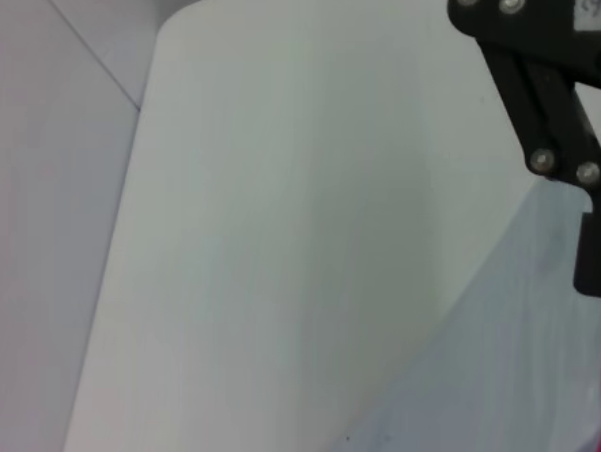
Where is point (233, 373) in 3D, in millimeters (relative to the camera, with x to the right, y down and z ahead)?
(-37, 82, 457)

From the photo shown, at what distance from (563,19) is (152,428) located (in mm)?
393

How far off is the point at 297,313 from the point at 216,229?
0.095m

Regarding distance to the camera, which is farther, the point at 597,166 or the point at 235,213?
the point at 235,213

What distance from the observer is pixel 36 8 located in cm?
53.9

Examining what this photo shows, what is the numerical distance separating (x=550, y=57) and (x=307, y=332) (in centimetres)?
33.3

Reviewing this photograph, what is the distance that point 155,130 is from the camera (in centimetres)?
60.9

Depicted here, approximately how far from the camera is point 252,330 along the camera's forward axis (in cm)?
46.5

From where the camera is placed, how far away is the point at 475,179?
0.436m

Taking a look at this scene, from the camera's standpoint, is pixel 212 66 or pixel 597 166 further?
pixel 212 66

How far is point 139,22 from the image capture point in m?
0.658

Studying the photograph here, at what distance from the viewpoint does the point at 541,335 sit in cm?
37.6

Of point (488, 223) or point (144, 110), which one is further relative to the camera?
point (144, 110)

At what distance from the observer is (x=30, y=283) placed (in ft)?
1.619

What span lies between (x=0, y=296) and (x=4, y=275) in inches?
0.48

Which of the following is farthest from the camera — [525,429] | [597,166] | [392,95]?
[392,95]

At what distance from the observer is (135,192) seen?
0.583 m

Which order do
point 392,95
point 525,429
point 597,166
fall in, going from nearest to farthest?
point 597,166 < point 525,429 < point 392,95

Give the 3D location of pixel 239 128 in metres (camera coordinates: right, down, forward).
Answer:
(-0.041, -0.066, 0.558)

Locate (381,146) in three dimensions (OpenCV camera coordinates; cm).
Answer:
(4.7, -4.6, 48.2)

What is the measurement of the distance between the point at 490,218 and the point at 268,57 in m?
0.231

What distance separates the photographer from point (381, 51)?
1.716 ft

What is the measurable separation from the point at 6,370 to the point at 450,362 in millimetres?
247
